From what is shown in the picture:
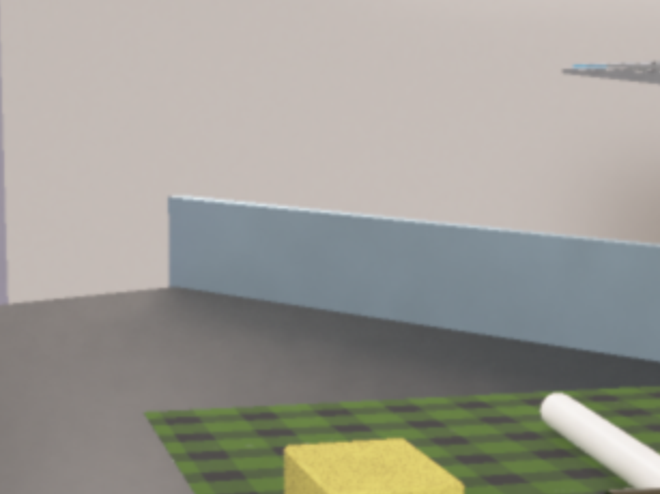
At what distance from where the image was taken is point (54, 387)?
1243 millimetres

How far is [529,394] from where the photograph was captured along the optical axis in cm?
121.5

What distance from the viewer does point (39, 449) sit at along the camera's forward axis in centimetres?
103.5

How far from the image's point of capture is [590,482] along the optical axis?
938 mm

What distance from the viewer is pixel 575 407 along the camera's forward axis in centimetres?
104.2

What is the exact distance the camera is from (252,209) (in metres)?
1.75
